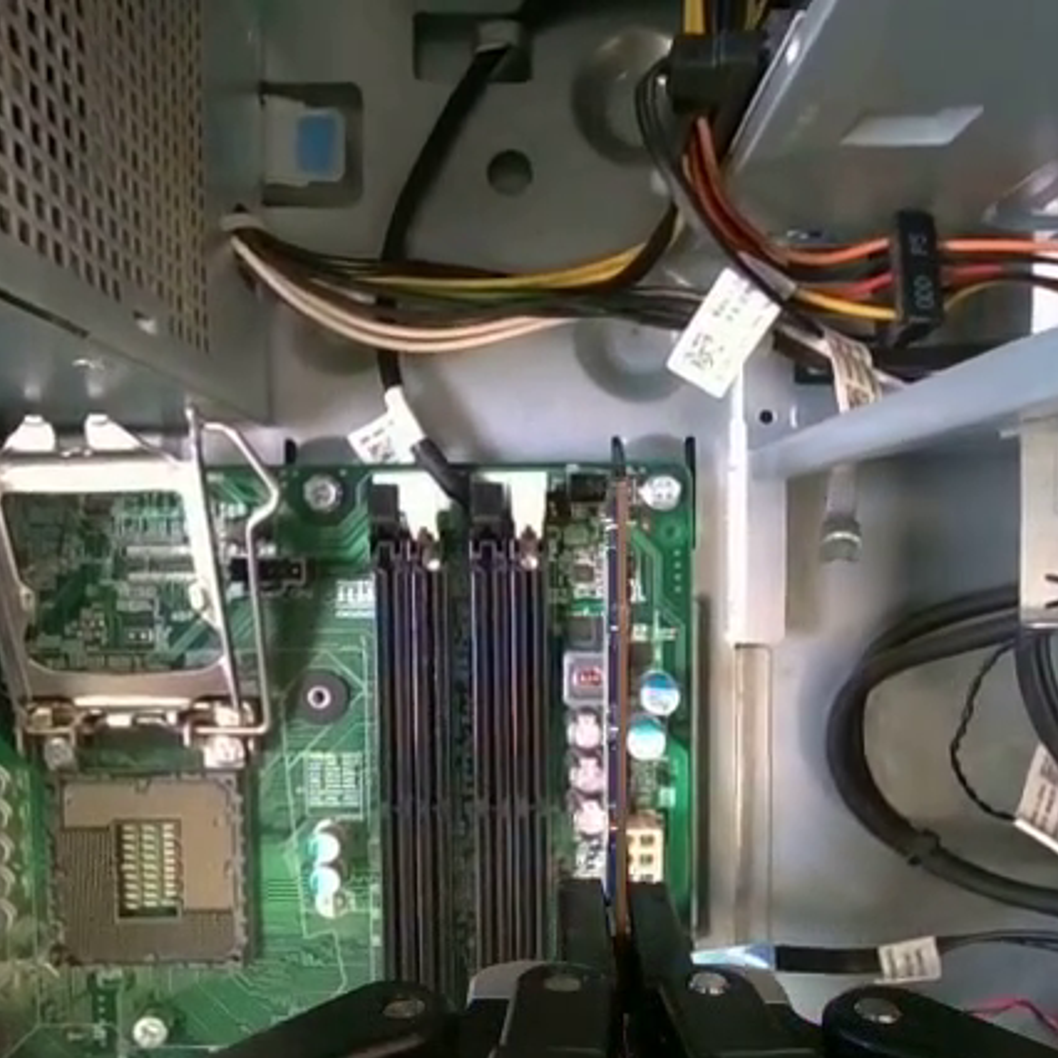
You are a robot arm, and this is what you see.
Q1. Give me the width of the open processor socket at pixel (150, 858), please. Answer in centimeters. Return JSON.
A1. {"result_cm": 4.0}

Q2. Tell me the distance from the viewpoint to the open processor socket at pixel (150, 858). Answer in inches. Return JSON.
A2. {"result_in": 8.3}

